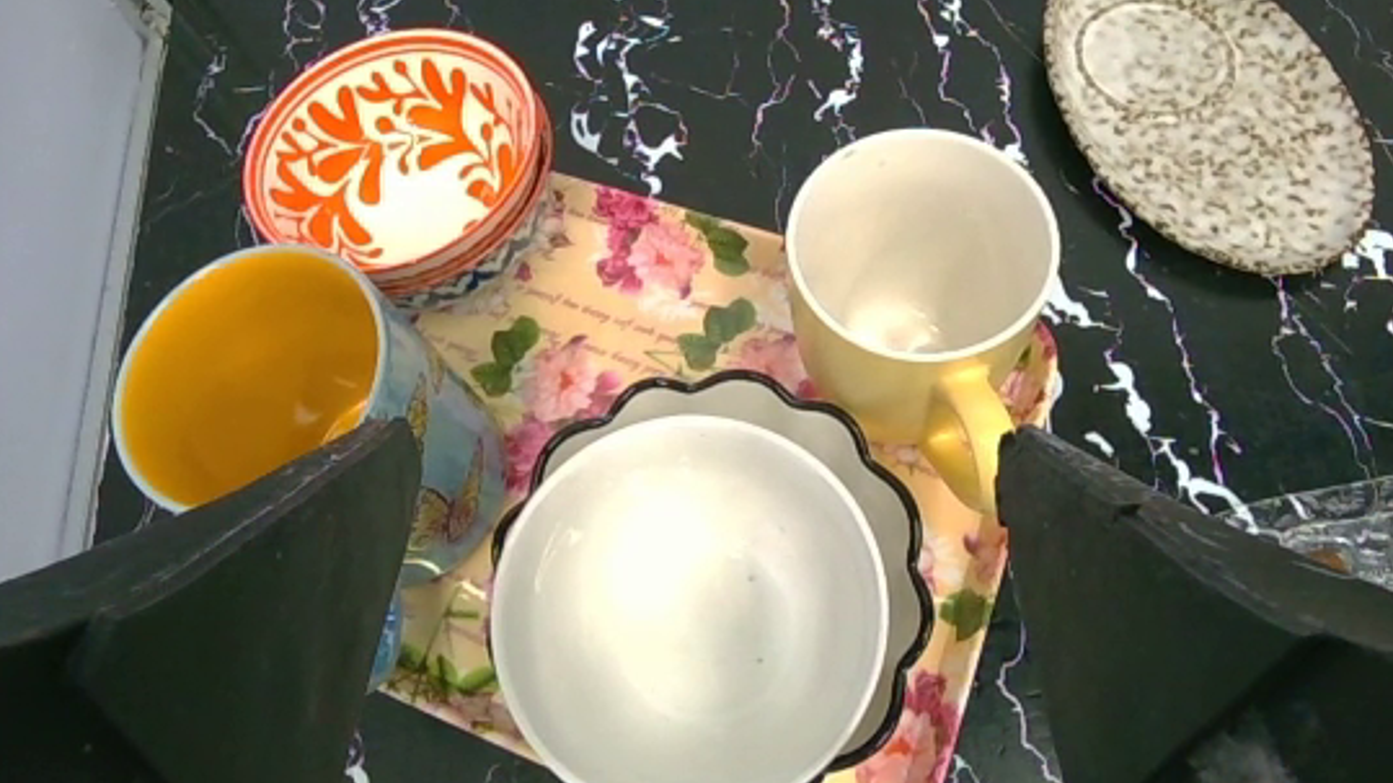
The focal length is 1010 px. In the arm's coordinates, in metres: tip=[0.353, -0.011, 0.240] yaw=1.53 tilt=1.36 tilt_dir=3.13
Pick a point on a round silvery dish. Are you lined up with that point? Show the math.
Round silvery dish: pixel (1203, 102)
Where the gripper would land if it went straight down: (779, 669)
Gap right in the image ≈ 0.186 m
Gap up in the image ≈ 0.232 m
Image right, in the arm's axes = (cos(yaw), sin(yaw)) = (cos(1.53), sin(1.53)) = (0.041, 0.999)
Image up, in the arm's axes = (-sin(yaw), cos(yaw)) = (-0.999, 0.041)
Move = gap right × image right + gap up × image up = 0.186 × (0.041, 0.999) + 0.232 × (-0.999, 0.041) = (-0.224, 0.195) m
Goal = tip + move = (0.353, -0.011) + (-0.224, 0.195) = (0.129, 0.184) m
Distance to move = √((-0.224)² + 0.195²) = 0.297 m
Lined up (within 0.02 m)? 0.297 ≥ 0.02, so no
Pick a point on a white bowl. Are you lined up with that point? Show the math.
White bowl: pixel (691, 593)
Where the gripper would land if it went straight down: (779, 669)
Gap right in the image ≈ -0.030 m
Gap up in the image ≈ 0.026 m
Image right, in the arm's axes = (cos(yaw), sin(yaw)) = (cos(1.53), sin(1.53)) = (0.041, 0.999)
Image up, in the arm's axes = (-sin(yaw), cos(yaw)) = (-0.999, 0.041)
Move = gap right × image right + gap up × image up = -0.030 × (0.041, 0.999) + 0.026 × (-0.999, 0.041) = (-0.027, -0.029) m
Goal = tip + move = (0.353, -0.011) + (-0.027, -0.029) = (0.326, -0.040) m
Distance to move = √((-0.027)² + (-0.029)²) = 0.040 m
Lined up (within 0.02 m)? 0.040 ≥ 0.02, so no
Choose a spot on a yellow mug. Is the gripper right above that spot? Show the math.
Yellow mug: pixel (921, 233)
Where the gripper would land if it went straight down: (779, 669)
Gap right in the image ≈ 0.054 m
Gap up in the image ≈ 0.137 m
Image right, in the arm's axes = (cos(yaw), sin(yaw)) = (cos(1.53), sin(1.53)) = (0.041, 0.999)
Image up, in the arm's axes = (-sin(yaw), cos(yaw)) = (-0.999, 0.041)
Move = gap right × image right + gap up × image up = 0.054 × (0.041, 0.999) + 0.137 × (-0.999, 0.041) = (-0.135, 0.060) m
Goal = tip + move = (0.353, -0.011) + (-0.135, 0.060) = (0.218, 0.049) m
Distance to move = √((-0.135)² + 0.060²) = 0.148 m
Lined up (within 0.02 m)? 0.148 ≥ 0.02, so no
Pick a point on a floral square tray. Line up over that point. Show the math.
Floral square tray: pixel (634, 285)
Where the gripper would land if it went straight down: (779, 669)
Gap right in the image ≈ -0.058 m
Gap up in the image ≈ 0.157 m
Image right, in the arm's axes = (cos(yaw), sin(yaw)) = (cos(1.53), sin(1.53)) = (0.041, 0.999)
Image up, in the arm's axes = (-sin(yaw), cos(yaw)) = (-0.999, 0.041)
Move = gap right × image right + gap up × image up = -0.058 × (0.041, 0.999) + 0.157 × (-0.999, 0.041) = (-0.159, -0.052) m
Goal = tip + move = (0.353, -0.011) + (-0.159, -0.052) = (0.194, -0.063) m
Distance to move = √((-0.159)² + (-0.052)²) = 0.167 m
Lined up to begin with (within 0.02 m)? 0.167 ≥ 0.02, so no
